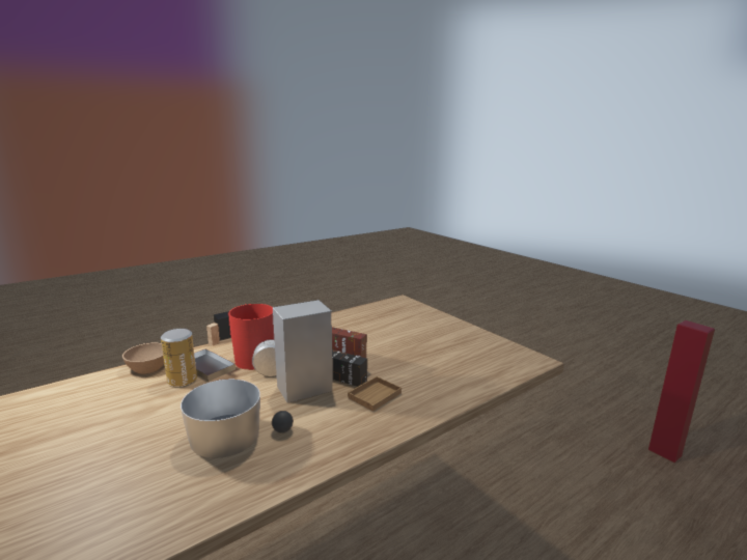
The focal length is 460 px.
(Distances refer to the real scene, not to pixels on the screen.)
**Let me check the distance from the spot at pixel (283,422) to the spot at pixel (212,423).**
14cm

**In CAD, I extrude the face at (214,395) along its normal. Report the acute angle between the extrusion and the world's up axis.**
85 deg

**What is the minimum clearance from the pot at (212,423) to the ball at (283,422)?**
2cm

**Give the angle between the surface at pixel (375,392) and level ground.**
0 deg

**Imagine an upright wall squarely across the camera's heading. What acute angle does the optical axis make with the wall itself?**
72 deg

